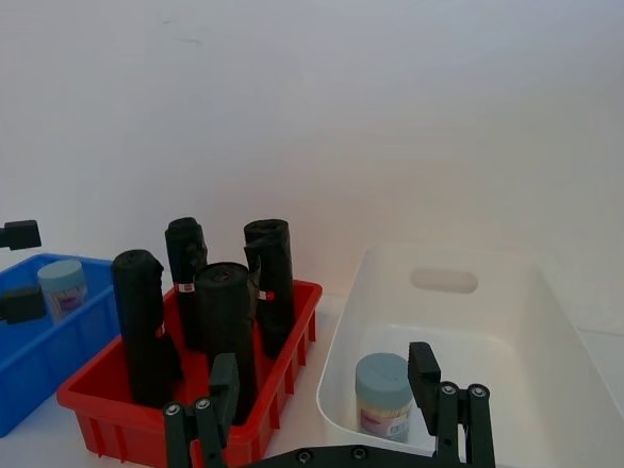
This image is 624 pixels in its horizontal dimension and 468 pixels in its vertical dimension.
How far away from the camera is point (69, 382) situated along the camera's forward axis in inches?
14.18

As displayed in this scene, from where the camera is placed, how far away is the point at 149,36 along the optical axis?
0.555m

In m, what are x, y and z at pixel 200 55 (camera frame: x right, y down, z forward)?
(-0.145, -0.234, 0.545)

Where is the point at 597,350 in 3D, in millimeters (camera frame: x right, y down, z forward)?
(343, 140, 497)

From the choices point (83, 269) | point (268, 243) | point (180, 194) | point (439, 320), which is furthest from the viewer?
point (180, 194)

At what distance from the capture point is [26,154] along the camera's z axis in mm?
689

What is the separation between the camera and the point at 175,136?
59.9 centimetres

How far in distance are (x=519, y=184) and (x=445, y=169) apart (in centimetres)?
8.5

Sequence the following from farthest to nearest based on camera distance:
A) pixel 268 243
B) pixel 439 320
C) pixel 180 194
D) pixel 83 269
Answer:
1. pixel 180 194
2. pixel 83 269
3. pixel 439 320
4. pixel 268 243

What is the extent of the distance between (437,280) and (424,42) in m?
0.276

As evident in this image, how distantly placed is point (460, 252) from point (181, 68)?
0.432m

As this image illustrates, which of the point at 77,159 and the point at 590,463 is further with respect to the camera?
the point at 77,159

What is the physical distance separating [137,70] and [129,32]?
49mm

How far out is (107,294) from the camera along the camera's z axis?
49.9cm

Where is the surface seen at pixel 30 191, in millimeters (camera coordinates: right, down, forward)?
(-486, -73, 718)

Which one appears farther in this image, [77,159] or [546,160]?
[77,159]

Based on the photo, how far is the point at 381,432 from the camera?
347 millimetres

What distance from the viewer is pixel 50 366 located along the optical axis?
0.432 meters

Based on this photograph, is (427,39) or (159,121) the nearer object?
(427,39)

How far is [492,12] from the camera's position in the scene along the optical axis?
43.3 centimetres

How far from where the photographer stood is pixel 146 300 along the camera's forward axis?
369 millimetres

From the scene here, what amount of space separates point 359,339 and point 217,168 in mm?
311

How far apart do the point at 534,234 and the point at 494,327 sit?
0.122m
